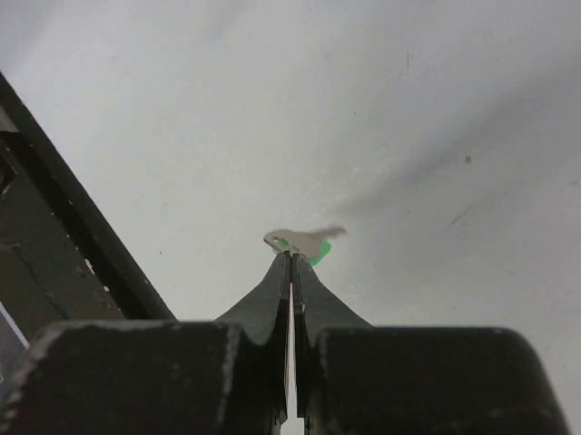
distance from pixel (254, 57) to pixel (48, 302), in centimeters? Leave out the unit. 29.1
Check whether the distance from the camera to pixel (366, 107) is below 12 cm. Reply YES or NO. NO.
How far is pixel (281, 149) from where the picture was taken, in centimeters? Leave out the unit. 24.4
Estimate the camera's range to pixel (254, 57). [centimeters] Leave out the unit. 24.0
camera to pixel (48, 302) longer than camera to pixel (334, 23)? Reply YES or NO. YES.
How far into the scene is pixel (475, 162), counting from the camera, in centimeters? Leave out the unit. 21.2
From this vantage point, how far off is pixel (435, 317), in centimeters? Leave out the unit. 23.4
